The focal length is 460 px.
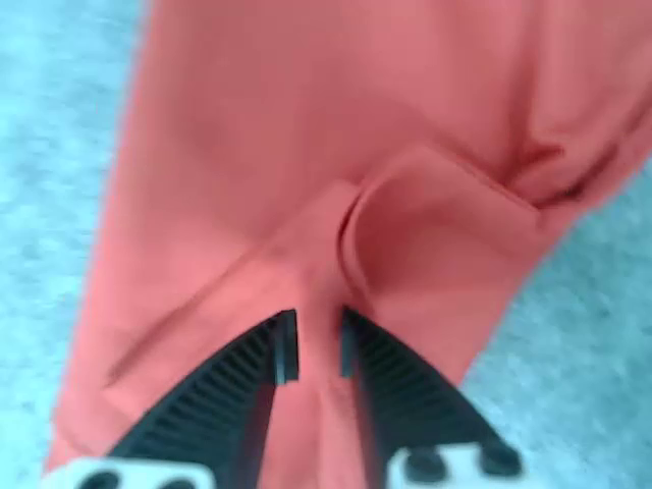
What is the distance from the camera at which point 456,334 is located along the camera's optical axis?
5.46 inches

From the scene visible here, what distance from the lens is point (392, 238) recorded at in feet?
0.439

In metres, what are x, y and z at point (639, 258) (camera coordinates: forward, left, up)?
(0.136, -0.093, -0.004)

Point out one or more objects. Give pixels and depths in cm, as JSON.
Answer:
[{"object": "red shirt", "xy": [307, 154], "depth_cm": 13.4}]

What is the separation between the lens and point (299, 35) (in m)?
0.134

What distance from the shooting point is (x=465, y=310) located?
5.37 inches

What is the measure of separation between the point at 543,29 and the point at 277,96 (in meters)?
0.075

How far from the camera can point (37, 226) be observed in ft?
0.557

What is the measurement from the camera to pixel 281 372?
121 millimetres

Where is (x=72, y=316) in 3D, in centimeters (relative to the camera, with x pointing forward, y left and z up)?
(17.8, 9.7, -2.7)

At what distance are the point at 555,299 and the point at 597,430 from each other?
4.9 centimetres

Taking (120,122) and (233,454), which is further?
(120,122)

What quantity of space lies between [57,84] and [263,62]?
71 mm

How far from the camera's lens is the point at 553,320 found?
146 mm

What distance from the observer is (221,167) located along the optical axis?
139 millimetres

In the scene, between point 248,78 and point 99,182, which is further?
point 99,182

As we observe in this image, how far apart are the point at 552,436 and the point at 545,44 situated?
12.5 cm

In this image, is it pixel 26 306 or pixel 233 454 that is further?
pixel 26 306
